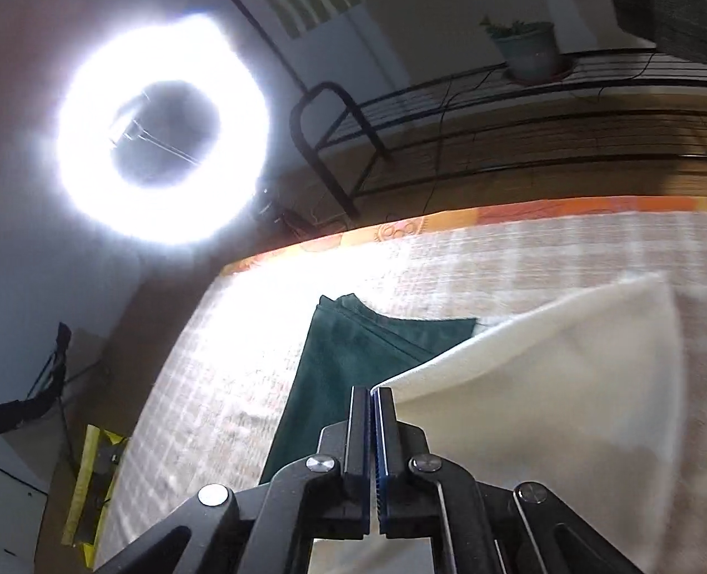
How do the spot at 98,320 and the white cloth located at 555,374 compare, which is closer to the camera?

white cloth located at 555,374

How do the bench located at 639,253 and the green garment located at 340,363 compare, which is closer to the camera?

bench

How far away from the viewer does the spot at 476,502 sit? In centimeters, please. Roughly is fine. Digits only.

6

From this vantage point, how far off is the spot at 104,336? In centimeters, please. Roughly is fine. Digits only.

189

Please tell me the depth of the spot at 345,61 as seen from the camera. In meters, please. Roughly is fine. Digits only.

1.06

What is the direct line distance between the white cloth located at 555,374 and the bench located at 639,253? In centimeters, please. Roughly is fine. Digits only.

10

